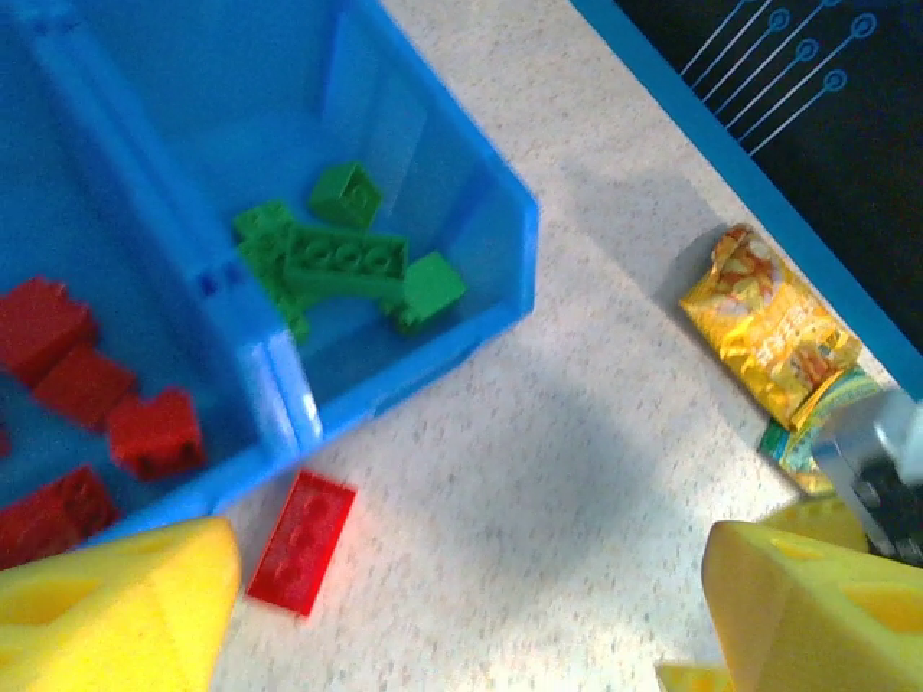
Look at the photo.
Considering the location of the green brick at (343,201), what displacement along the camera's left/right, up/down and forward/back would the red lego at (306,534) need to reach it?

0.2 inches right; 7.0 inches up; 2.7 inches forward

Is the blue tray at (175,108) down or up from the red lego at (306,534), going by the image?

up

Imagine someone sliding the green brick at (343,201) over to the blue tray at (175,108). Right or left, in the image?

left

